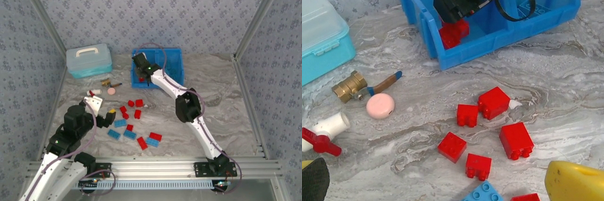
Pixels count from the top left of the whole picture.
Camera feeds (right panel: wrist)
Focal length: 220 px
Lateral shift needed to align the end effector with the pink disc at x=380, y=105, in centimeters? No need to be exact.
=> Close to 9 cm left.
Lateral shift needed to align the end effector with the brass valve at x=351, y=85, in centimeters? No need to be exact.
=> Close to 15 cm left.
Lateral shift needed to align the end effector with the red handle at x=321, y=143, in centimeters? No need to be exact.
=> Close to 16 cm left.
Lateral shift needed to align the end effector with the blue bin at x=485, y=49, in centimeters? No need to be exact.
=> Close to 10 cm right.
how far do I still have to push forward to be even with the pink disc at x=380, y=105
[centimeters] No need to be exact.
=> Estimated 27 cm.
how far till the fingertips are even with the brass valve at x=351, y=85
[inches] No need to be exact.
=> I'd say 12 in.
